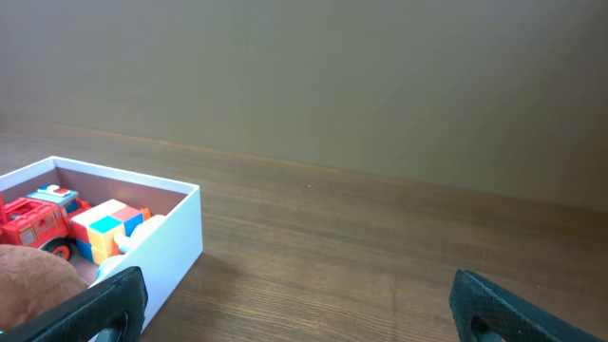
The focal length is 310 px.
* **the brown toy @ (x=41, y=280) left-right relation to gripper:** Left
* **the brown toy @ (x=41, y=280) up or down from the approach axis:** Down
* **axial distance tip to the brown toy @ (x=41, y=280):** 0.096 meters
